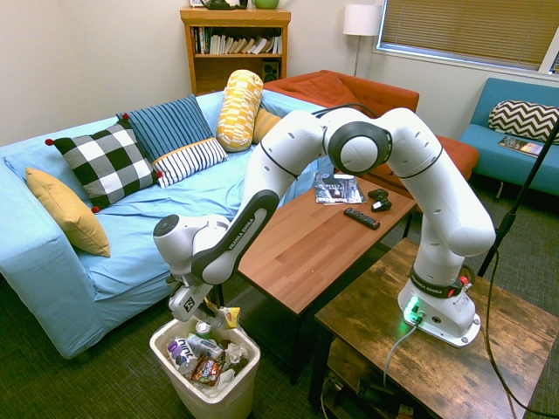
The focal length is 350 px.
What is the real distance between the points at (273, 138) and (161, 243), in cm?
34.5
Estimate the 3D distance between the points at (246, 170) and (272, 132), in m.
0.098
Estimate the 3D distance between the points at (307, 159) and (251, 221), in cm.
17.1
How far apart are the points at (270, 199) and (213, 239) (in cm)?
16.2
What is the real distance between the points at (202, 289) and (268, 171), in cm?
39.5
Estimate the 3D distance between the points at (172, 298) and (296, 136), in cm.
48.9
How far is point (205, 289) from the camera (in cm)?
92.5
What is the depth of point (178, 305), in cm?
84.2
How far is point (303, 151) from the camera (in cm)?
70.1
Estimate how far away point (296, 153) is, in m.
0.699
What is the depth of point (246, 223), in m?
0.713
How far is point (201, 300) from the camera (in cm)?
91.6
